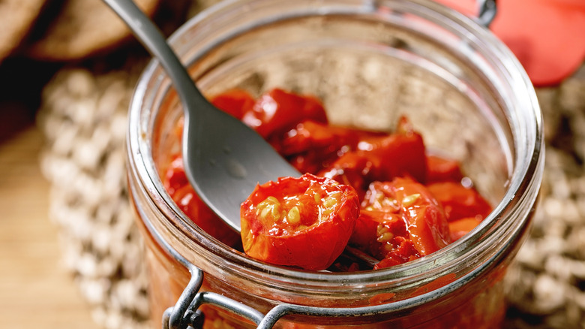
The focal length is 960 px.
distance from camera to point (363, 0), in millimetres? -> Estimated at 265 mm.
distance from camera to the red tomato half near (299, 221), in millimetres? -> Estimated at 204 mm.
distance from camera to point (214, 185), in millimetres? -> Estimated at 228 mm.
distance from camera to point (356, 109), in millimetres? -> Estimated at 297 mm.
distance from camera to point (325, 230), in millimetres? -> Estimated at 199 mm.
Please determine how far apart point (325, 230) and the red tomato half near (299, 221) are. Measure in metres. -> I get 0.008 m.
